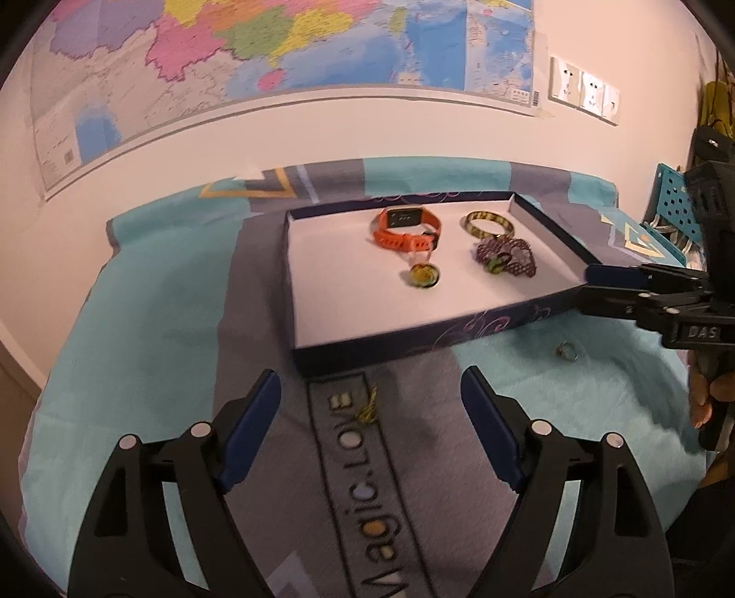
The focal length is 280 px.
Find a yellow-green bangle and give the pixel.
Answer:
(489, 224)

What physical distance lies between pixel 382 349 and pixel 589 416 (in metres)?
0.158

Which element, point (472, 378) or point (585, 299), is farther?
point (585, 299)

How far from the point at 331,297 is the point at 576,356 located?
8.17 inches

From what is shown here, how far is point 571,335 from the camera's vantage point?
7.62 inches

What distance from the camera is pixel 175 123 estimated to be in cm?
27.0

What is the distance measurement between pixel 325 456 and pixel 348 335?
0.087 m

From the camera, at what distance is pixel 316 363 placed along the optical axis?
0.541 ft

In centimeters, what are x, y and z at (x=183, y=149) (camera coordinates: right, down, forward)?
(-27.0, -21.3, 30.0)

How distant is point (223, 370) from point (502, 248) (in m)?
0.267

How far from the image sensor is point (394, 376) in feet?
0.579

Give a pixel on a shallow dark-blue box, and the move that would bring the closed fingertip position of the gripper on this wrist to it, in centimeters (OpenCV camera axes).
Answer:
(404, 338), offset (2.1, -1.0, 3.8)

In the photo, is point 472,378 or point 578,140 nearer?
point 472,378

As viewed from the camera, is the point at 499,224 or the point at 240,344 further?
the point at 499,224

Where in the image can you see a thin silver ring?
(567,352)

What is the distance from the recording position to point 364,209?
0.305m

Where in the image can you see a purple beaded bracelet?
(507, 257)

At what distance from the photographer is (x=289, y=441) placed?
142 mm

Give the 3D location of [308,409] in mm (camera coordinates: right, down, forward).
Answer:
(-37, 68, 158)

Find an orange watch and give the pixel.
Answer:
(407, 227)

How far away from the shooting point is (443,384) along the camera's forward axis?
172 millimetres

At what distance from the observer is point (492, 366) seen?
17.9 cm

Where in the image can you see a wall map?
(275, 50)
